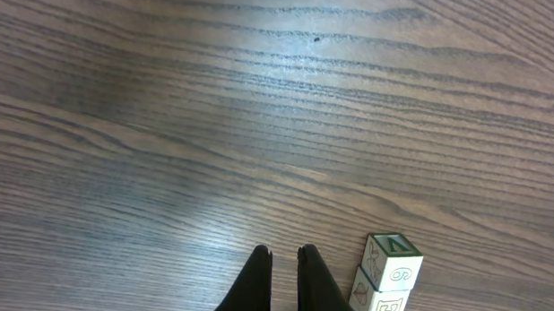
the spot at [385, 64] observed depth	18.6 cm
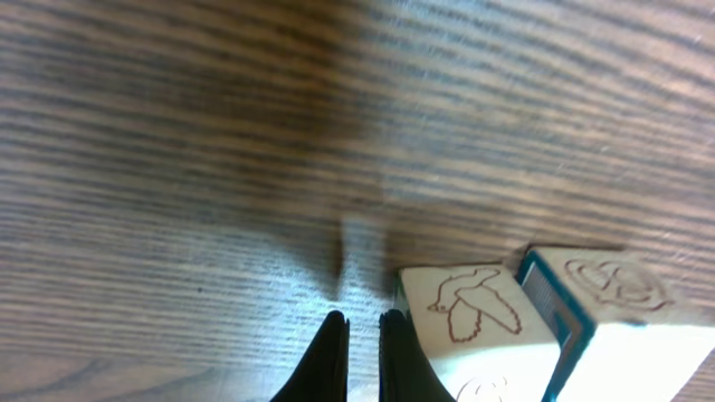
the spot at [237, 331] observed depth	10.7 cm
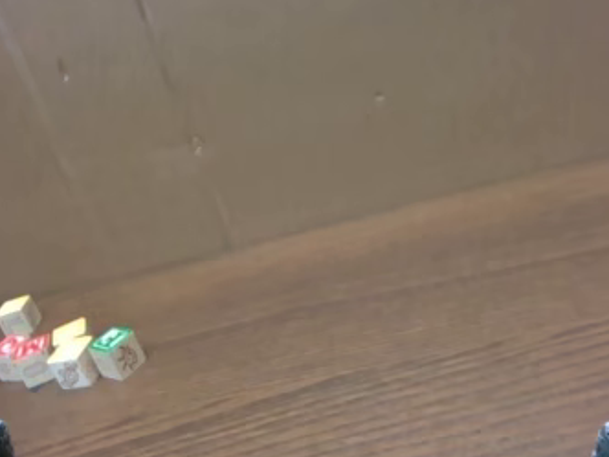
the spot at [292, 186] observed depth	63.4 cm
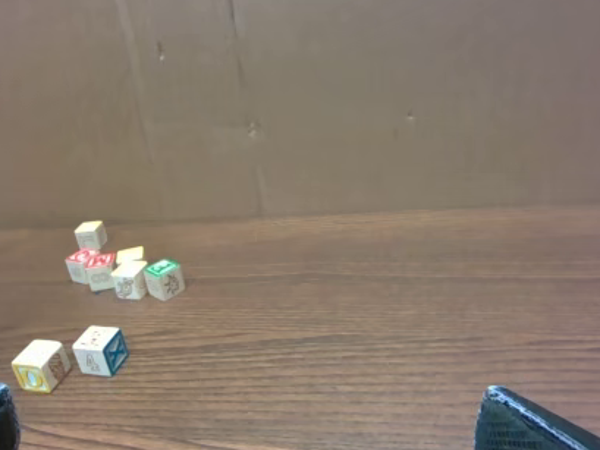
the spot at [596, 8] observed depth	50.6 cm
